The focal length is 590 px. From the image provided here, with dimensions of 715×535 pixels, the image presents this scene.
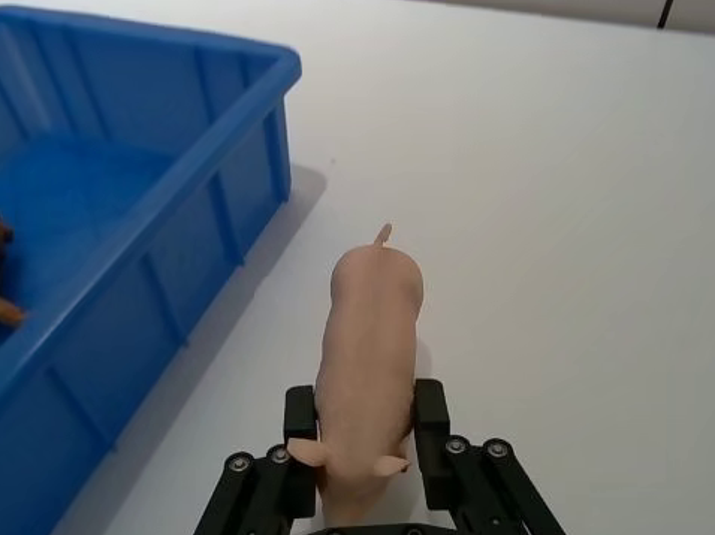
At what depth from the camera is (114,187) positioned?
0.301 meters

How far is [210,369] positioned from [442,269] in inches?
4.28

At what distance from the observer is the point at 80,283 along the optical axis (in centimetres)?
16.8

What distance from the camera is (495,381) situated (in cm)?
22.5

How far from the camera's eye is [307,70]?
0.388 m

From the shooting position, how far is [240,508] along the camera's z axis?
13.4 centimetres

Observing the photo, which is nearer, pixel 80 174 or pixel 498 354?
pixel 498 354

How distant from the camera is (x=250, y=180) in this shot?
25.2cm

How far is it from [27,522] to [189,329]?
8.7cm

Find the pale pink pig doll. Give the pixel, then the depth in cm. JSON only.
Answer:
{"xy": [373, 326], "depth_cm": 17.2}

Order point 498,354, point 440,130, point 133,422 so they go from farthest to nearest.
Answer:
point 440,130, point 498,354, point 133,422

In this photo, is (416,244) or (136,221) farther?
(416,244)

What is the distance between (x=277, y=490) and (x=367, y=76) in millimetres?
301

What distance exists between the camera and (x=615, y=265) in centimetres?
26.5

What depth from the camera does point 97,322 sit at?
17.6cm

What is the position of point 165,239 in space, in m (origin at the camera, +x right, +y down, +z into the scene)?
(-0.065, -0.009, 0.199)

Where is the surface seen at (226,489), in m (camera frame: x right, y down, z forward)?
(-0.031, 0.052, 0.138)

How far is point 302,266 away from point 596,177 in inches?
6.37
